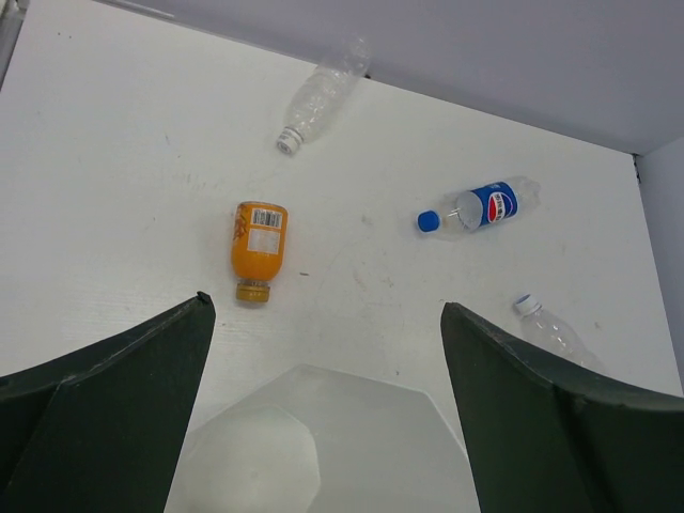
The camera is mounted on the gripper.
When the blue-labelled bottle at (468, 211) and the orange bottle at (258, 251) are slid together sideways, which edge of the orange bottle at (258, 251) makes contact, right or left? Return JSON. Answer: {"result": "right"}
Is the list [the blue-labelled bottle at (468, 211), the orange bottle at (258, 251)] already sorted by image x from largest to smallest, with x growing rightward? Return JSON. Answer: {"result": "yes"}
